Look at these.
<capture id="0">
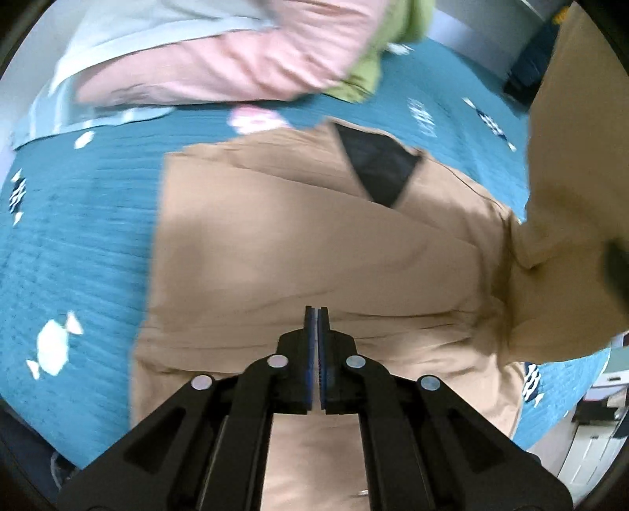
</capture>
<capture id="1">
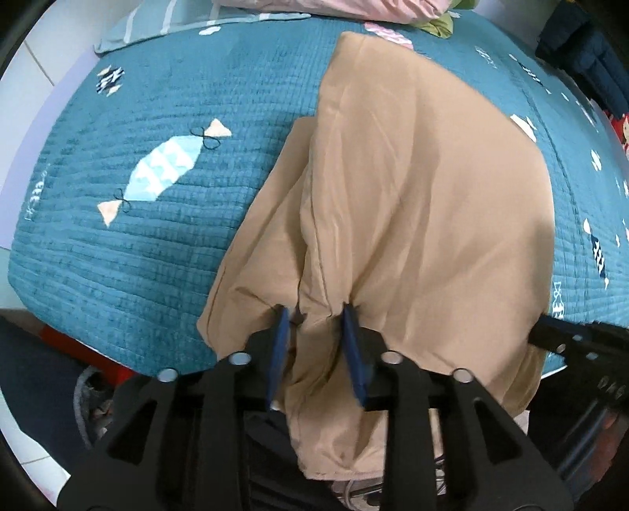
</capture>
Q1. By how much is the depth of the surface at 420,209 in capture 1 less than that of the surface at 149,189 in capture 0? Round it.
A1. 4 inches

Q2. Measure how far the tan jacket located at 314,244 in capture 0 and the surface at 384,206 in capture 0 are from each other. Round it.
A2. approx. 3 inches

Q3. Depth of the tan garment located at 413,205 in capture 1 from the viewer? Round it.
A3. approx. 5 inches

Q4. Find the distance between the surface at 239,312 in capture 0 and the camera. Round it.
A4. approx. 7 inches

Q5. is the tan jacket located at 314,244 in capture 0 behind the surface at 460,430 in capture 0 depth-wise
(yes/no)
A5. yes

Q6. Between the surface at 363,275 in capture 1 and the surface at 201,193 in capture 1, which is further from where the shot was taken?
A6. the surface at 201,193 in capture 1

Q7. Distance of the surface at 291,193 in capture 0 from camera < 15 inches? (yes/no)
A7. yes

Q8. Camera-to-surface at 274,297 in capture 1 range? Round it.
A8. approx. 5 inches

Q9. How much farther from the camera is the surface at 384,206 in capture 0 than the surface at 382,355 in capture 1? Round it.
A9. 6 inches

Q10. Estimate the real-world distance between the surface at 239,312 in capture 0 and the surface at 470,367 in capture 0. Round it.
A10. approx. 9 inches

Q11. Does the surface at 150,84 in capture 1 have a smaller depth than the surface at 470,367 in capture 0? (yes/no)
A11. no

